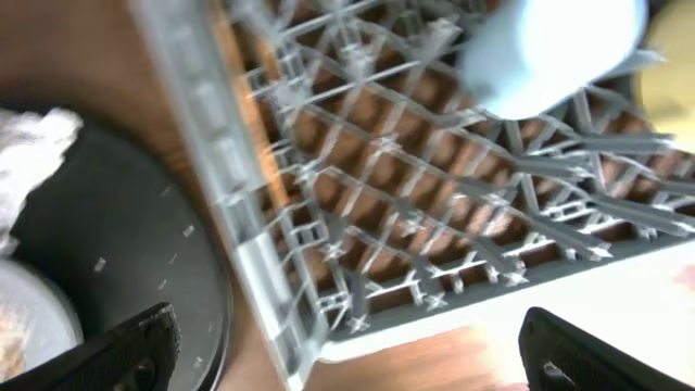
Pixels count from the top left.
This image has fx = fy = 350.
which way to nudge the arm for the yellow bowl at pixel (677, 92), left or right
Reply in plain English.
Answer:
Right!
Side of the light-blue cup at pixel (554, 43) with respect to the end effector: left or right? Reply in plain English.
Answer:
Right!
How far does the arm still need to advance before the fingertips are even with the yellow bowl at pixel (677, 92)? Reply in plain English.
Answer:
157 millimetres.
